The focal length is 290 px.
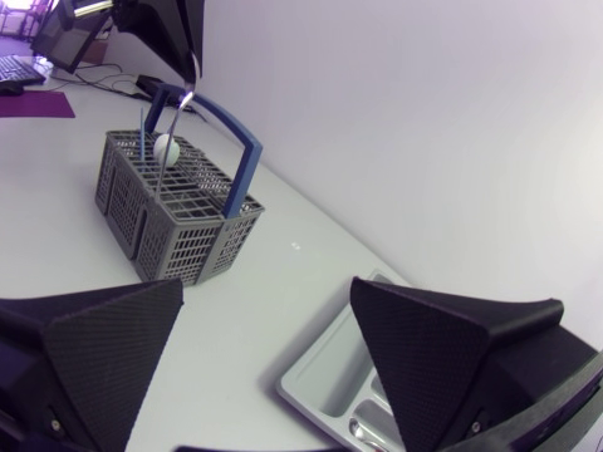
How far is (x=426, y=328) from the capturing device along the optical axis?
6.3 cm

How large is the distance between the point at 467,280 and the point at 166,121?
1047mm

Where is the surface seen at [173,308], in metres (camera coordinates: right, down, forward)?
(-0.044, 0.030, 0.091)

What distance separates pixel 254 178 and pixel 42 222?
0.582 m

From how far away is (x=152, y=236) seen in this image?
279 millimetres

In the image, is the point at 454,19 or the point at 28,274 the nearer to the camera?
the point at 28,274

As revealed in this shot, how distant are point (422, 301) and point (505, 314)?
0.075ft

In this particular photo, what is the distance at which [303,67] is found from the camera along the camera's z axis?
2.655ft

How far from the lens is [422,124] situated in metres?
0.677

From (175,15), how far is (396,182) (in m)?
0.687

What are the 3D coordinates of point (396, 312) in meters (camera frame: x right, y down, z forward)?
(0.028, 0.025, 0.077)

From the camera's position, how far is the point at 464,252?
67.5cm

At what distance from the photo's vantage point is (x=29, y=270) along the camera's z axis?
0.211 meters

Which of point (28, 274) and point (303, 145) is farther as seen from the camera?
point (303, 145)

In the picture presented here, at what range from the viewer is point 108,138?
0.311 m

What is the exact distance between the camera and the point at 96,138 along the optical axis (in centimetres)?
51.2

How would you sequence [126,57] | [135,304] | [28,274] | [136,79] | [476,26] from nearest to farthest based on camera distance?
[135,304] → [28,274] → [476,26] → [136,79] → [126,57]
